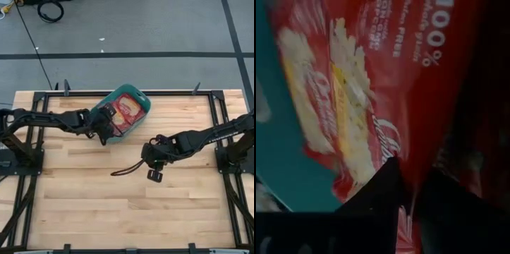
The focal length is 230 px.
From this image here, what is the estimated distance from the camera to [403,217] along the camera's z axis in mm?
87

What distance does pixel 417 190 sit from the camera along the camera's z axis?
0.085 m

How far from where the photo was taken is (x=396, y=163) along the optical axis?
0.313 feet

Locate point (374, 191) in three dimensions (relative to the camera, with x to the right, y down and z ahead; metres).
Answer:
(-0.002, 0.020, 0.069)

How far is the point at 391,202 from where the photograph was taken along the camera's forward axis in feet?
0.208

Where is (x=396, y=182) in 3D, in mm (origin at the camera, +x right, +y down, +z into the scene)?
(5, 19, 80)

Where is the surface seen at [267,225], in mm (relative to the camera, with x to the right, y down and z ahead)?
(-18, 15, 35)

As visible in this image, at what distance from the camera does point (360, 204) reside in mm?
61

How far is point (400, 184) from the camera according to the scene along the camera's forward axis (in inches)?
3.28

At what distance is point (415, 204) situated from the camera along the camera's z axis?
0.087 metres

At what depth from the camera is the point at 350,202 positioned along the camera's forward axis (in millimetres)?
63

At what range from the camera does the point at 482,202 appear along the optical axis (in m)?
0.063
